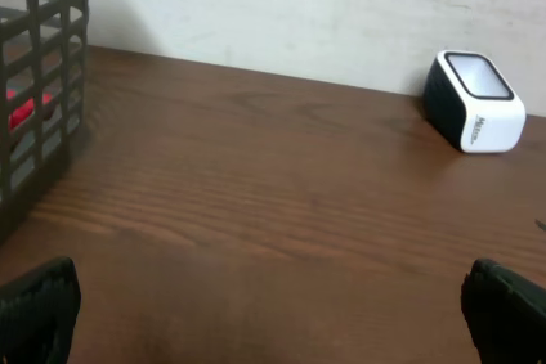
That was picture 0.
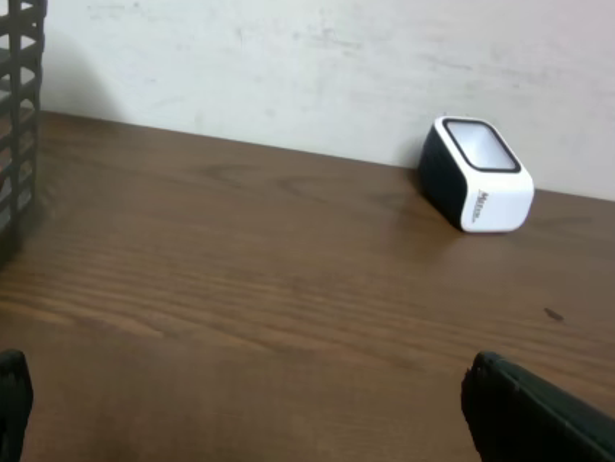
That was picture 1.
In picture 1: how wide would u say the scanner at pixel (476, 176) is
Something like 13.7 centimetres.
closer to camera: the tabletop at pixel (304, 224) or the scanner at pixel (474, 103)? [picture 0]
The tabletop is closer.
